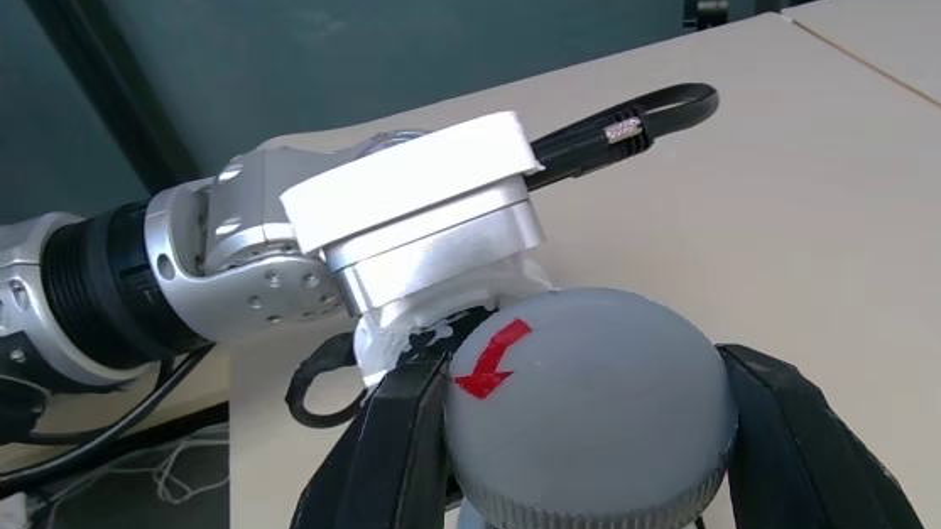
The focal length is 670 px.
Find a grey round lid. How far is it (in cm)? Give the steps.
Location: (592, 408)
Edge pixels: (446, 421), (735, 421)
Size in the image = 735 - 446 = 289 px
Physical size: about 4.9 cm
Depth = focal length * physical size / size in the image = 670 * 4.9 / 289 = 11.4 cm
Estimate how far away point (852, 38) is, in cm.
68.1
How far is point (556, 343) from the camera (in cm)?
12.4
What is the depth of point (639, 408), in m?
0.113
